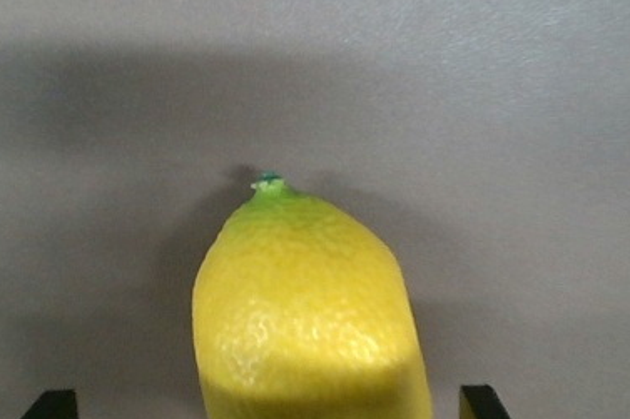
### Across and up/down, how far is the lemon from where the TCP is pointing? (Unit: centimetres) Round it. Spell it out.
right: one centimetre and up: two centimetres

